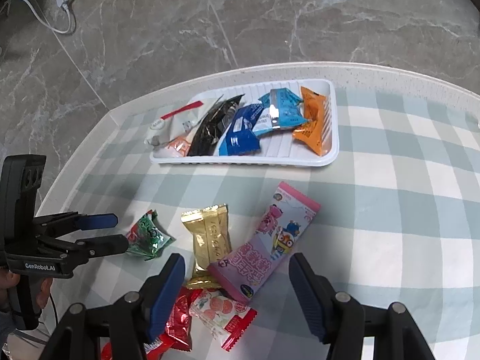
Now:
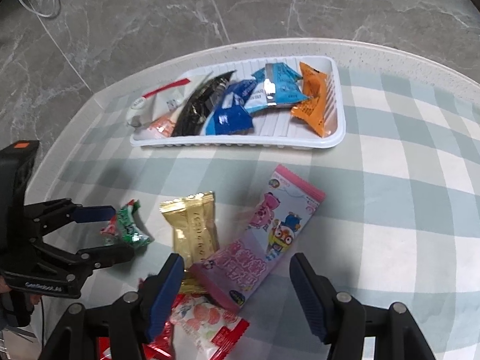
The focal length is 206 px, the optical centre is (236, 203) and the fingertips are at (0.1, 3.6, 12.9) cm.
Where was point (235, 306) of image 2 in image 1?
[245, 298]
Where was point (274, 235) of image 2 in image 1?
[277, 239]
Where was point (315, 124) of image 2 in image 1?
[313, 145]
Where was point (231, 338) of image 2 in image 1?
[242, 326]
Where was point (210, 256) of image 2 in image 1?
[224, 257]
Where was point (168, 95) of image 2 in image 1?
[184, 117]
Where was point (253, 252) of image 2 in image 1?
[260, 252]
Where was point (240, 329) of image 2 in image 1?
[249, 317]
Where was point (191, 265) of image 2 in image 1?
[209, 264]
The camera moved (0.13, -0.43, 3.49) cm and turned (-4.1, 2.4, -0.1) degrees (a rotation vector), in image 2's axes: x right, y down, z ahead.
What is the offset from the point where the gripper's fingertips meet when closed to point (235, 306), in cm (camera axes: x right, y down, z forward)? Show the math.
Match in image 1: (245, 298)
Lens distortion: small
With the camera's turn undone = (245, 298) rotated by (4.1, -2.4, 0.1) degrees = (236, 281)
Disparity in y = 281 − 306 = -25 px
Pixels from centre = 281 − 203 = 78 px
Depth = (focal length × move down − pixels from centre × move ahead) ÷ disparity = (206 × (-0.43) − 78 × 3.49) ÷ (-25) = (-88.58 − 272.22) ÷ (-25) = -360.8 ÷ (-25) = 14.4 cm
Right of the camera ≈ 0.0 cm
Down from the camera ≈ 7.9 cm
From the fingertips = (right, down, depth) − fingertips = (0.0, 7.9, 14.4) − (0.1, 3.6, 12.9) = (-0.1, 4.3, 1.5) cm
Between the fingers? no
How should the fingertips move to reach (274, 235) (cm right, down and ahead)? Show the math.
Match in image 1: (277, 239)
Lens distortion: small
With the camera's turn undone = (277, 239) rotated by (4.1, -2.4, 0.1) degrees = (268, 224)
Disparity in y = 224 − 235 = -11 px
Pixels from centre = 224 − 203 = 21 px
Depth = (focal length × move down − pixels from centre × move ahead) ÷ disparity = (206 × (-0.43) − 21 × 3.49) ÷ (-11) = (-88.58 − 73.29) ÷ (-11) = -161.87 ÷ (-11) = 14.7 cm
Right of the camera = (x − centre x) × depth ÷ focal length = (274 − 236) × 14.7 ÷ 206 = 2.7 cm
Down from the camera = (y − centre y) × depth ÷ focal length = (235 − 203) × 14.7 ÷ 206 = 2.3 cm
From the fingertips = (right, down, depth) − fingertips = (2.7, 2.3, 14.7) − (0.1, 3.6, 12.9) = (2.6, -1.3, 1.8) cm
Between the fingers? no
